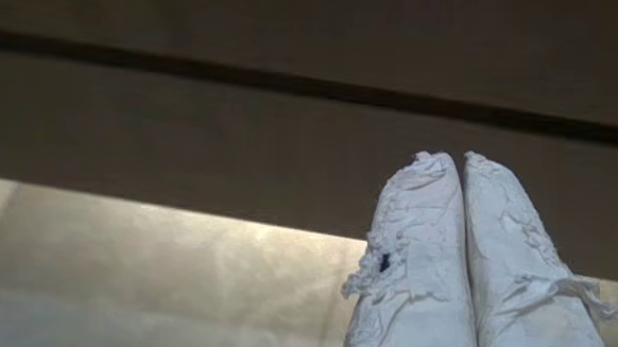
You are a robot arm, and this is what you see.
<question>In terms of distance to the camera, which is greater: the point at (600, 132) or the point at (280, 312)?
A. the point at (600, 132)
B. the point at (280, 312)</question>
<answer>B</answer>
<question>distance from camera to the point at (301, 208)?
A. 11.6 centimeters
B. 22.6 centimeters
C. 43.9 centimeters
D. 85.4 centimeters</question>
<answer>D</answer>
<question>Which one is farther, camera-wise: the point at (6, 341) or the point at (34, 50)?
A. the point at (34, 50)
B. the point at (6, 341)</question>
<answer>B</answer>
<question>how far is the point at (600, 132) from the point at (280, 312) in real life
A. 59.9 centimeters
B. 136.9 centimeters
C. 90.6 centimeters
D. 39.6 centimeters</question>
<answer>A</answer>
